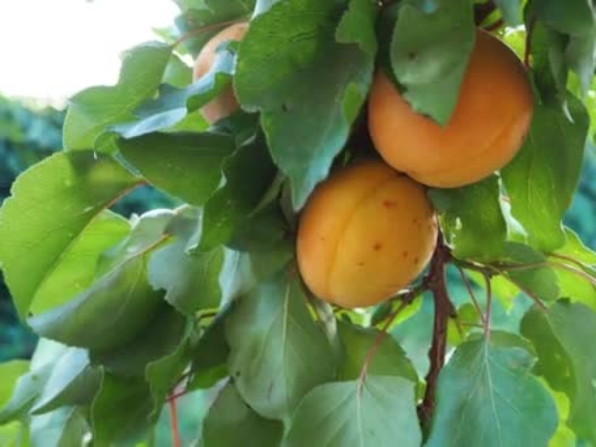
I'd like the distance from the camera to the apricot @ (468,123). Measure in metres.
Approx. 0.393 m
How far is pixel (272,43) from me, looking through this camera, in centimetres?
Approx. 38.6 cm
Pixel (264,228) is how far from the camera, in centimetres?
Approx. 43.1 cm
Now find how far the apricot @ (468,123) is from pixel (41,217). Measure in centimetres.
Approx. 17.8 cm
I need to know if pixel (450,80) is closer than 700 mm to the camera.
Yes
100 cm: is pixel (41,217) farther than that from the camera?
No
